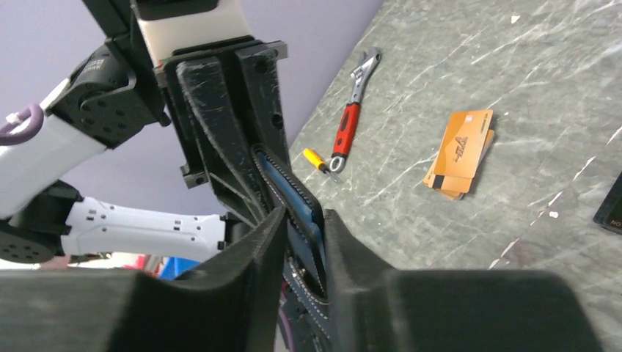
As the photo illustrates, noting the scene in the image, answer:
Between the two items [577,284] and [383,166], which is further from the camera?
[383,166]

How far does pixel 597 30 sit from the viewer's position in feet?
1.047

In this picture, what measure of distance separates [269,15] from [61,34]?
0.359 metres

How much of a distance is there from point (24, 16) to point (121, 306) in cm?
70.7

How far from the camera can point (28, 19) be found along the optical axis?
511 mm

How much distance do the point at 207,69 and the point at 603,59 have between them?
36.8 centimetres

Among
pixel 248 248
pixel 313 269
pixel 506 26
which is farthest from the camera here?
pixel 506 26

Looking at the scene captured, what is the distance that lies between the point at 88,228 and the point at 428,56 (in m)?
0.538

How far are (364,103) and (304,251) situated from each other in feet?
1.561

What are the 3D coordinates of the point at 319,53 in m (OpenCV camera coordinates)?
(0.006, -0.264, 0.695)

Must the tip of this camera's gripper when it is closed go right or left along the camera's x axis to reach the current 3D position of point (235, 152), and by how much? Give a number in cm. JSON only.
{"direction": "left", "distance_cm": 4.1}

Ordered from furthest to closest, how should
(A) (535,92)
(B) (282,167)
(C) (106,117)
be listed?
(A) (535,92) > (C) (106,117) > (B) (282,167)

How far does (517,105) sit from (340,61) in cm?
43.8

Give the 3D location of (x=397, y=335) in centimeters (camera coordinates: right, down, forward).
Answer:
(0.7, 1.5, 2.9)

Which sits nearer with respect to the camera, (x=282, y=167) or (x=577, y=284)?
(x=282, y=167)

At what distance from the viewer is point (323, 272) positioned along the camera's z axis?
0.462 ft

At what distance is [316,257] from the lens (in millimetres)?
137

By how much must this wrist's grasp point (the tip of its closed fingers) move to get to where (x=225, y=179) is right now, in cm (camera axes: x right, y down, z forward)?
(-5.5, -1.6, 6.1)

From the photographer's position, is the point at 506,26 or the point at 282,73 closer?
the point at 506,26

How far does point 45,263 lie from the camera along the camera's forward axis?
0.402m

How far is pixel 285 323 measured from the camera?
477 millimetres

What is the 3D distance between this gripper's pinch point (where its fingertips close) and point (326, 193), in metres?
0.426

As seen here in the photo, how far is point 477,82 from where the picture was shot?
1.337 feet

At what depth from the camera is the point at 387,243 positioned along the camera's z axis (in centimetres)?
42.7

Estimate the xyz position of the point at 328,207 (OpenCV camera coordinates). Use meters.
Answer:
(0.021, 0.057, 0.555)

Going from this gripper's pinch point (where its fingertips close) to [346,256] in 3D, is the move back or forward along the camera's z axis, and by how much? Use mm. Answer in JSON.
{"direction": "back", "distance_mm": 62}

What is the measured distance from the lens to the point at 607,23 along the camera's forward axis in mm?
315
